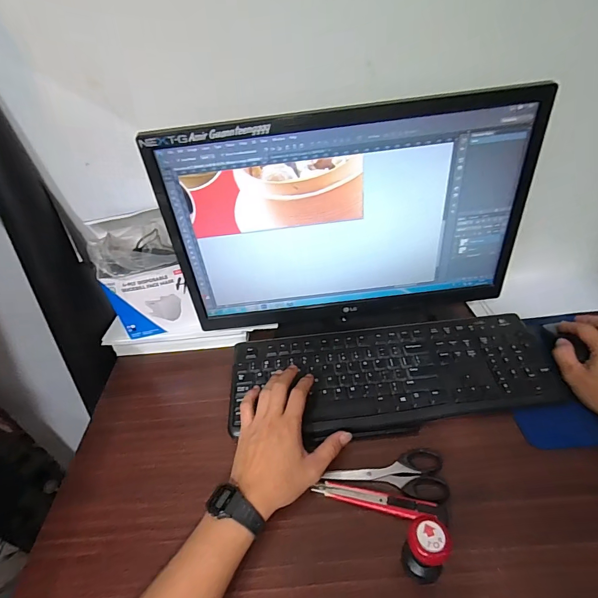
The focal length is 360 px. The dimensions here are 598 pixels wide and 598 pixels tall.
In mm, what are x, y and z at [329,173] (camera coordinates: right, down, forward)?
(34, -142, 403)

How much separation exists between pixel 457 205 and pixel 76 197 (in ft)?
1.717

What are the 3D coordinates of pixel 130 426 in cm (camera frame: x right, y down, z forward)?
(-23.4, 17.7, 49.5)

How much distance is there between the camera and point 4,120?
445mm

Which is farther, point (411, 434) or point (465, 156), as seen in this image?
point (411, 434)

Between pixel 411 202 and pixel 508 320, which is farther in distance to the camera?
pixel 508 320

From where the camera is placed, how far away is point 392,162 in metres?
0.434

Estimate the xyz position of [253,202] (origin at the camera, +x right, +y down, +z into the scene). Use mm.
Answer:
(-53, -114, 421)

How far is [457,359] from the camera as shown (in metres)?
0.509

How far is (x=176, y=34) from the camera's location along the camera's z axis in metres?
0.428

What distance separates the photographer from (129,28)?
404 mm

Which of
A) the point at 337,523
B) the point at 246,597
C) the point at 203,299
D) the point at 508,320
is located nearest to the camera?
the point at 246,597

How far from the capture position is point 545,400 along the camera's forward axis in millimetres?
455

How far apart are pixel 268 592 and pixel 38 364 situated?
542 mm

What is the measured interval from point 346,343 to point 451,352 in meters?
0.151

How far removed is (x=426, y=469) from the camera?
1.353 ft

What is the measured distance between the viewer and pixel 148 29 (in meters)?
0.413

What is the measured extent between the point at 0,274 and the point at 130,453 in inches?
12.75

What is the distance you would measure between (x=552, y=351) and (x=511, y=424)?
0.128 meters

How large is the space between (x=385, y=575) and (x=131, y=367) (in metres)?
0.468

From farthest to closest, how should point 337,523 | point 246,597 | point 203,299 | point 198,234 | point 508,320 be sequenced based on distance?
1. point 508,320
2. point 203,299
3. point 198,234
4. point 337,523
5. point 246,597

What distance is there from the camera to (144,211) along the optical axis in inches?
20.60

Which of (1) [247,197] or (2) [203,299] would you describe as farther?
(2) [203,299]
